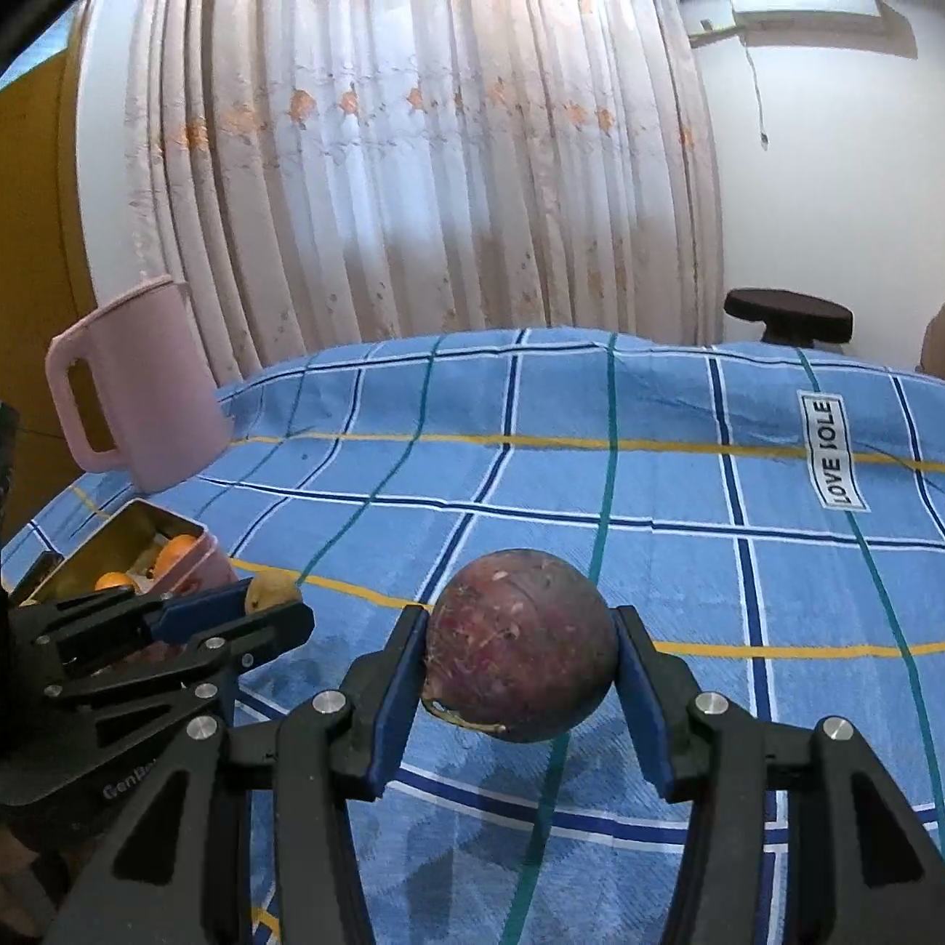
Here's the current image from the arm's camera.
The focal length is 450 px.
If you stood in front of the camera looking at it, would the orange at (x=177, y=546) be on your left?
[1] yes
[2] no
[2]
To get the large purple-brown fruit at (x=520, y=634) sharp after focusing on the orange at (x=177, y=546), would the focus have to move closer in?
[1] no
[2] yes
[2]
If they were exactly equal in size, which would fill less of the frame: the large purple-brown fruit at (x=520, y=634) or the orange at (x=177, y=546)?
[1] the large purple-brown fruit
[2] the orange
[2]
